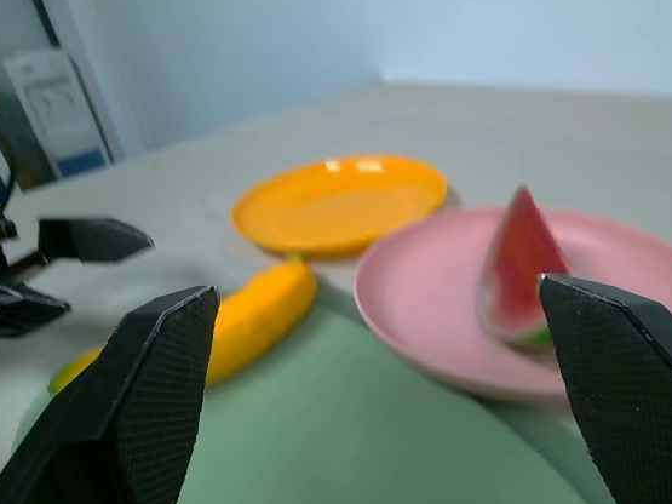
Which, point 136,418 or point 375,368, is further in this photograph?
point 375,368

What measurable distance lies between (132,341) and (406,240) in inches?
11.24

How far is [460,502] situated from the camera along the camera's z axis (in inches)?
7.26

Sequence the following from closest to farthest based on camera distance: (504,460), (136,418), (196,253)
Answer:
(136,418) < (504,460) < (196,253)

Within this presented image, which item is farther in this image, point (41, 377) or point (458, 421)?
point (41, 377)

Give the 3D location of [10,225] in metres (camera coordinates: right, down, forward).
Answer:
(-0.185, -0.015, 0.268)

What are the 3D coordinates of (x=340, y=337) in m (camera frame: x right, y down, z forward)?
(0.003, 0.050, 0.280)

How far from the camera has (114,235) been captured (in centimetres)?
27.6

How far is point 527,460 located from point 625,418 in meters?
0.141

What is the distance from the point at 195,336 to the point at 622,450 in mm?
74

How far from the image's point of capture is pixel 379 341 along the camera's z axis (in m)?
0.272

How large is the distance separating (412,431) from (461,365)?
0.047 meters

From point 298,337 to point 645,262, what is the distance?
216mm

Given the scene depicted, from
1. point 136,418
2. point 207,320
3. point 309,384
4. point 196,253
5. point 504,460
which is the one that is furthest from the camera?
point 196,253

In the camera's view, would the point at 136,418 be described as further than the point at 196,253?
No

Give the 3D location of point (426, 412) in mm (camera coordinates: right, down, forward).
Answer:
(43, 76, 225)

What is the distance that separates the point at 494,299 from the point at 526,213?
53 mm

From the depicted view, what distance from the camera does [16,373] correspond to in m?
0.302

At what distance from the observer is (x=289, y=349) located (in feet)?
0.908

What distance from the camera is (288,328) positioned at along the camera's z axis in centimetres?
28.4

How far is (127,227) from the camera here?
0.912ft

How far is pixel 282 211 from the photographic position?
1.515ft

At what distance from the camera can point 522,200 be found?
0.282 metres
